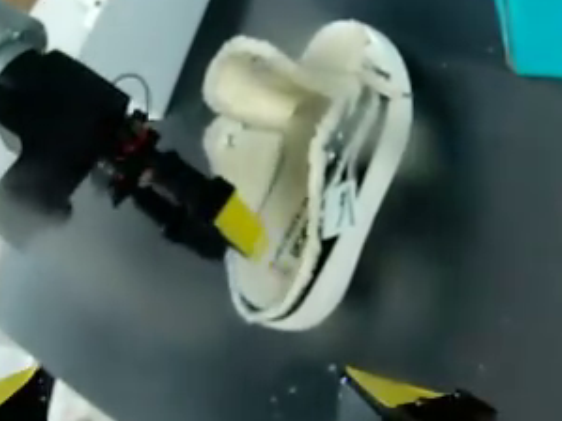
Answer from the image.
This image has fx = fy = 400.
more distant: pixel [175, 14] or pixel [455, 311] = pixel [175, 14]
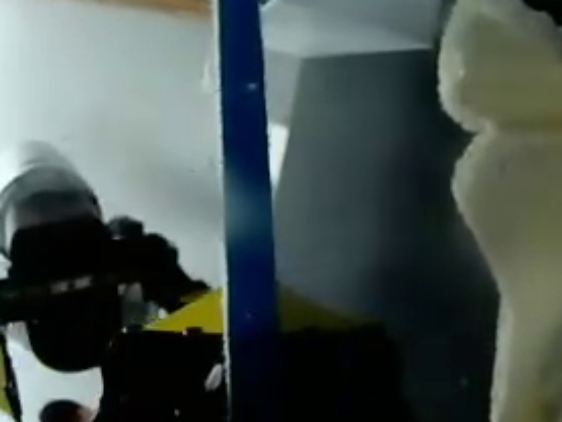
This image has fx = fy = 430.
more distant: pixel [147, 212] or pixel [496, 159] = pixel [147, 212]
